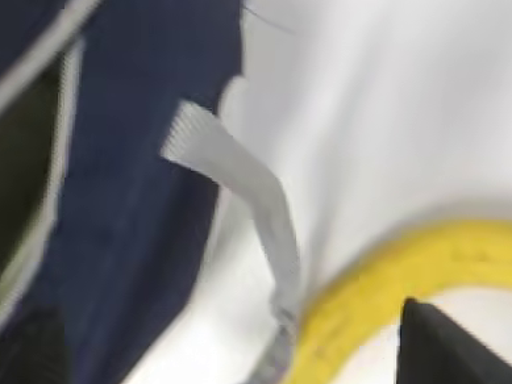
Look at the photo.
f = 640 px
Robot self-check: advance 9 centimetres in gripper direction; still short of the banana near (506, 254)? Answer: yep
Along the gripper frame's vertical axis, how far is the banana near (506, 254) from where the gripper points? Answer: down by 6.7 centimetres
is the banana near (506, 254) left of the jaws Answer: nope
